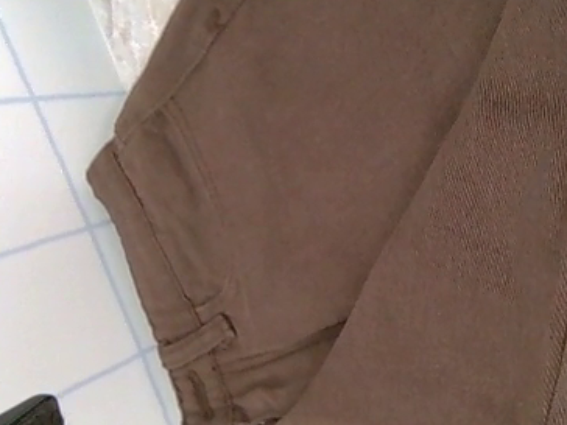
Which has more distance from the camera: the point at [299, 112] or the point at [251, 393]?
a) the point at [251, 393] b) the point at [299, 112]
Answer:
a) the point at [251, 393]
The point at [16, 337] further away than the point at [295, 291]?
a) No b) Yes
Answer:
b) Yes
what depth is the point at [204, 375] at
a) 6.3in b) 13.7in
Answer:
b) 13.7in
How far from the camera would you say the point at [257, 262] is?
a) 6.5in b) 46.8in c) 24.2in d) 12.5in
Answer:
d) 12.5in
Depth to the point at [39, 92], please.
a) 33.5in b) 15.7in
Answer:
b) 15.7in
